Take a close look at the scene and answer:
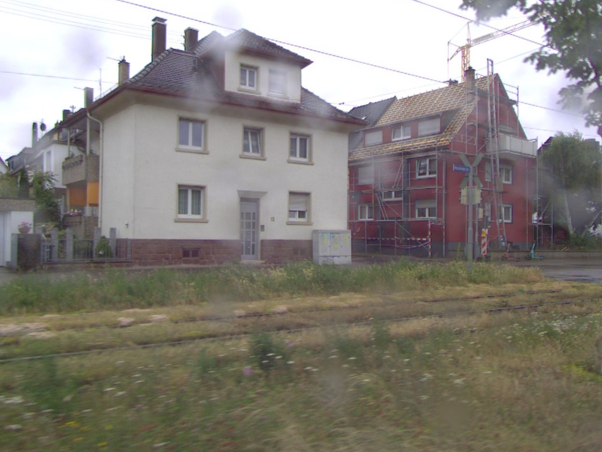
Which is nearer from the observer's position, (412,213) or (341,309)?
(341,309)

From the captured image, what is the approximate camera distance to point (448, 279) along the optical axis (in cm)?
1531

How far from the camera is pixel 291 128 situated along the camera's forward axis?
2327 cm

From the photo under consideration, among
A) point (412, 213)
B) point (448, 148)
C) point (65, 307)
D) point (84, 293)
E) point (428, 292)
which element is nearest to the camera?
point (65, 307)

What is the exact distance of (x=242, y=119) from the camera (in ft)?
71.6

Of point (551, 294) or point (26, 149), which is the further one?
point (26, 149)

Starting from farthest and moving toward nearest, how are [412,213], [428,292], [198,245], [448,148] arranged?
[412,213], [448,148], [198,245], [428,292]

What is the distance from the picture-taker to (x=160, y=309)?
9.01 meters

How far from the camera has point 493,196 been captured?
118 ft

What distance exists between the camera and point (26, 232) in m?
17.5

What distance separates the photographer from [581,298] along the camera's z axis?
11822 mm

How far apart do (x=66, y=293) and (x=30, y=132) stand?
53.0 metres

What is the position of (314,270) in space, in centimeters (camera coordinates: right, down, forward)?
(34, 116, 1336)

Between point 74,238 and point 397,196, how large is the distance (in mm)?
21709

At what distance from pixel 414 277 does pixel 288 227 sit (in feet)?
30.6

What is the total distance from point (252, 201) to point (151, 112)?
5.94 meters

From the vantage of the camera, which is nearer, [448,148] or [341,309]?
[341,309]

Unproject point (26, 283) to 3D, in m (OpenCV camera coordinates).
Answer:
(-5.49, 1.11, 9.44)

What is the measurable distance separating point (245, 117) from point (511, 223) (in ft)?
79.3

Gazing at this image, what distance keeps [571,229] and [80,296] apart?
38767 mm

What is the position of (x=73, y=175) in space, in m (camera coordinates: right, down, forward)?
(-10.93, -2.31, 22.84)

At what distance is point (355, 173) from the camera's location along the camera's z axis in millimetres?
38295

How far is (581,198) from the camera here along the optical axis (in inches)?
1576
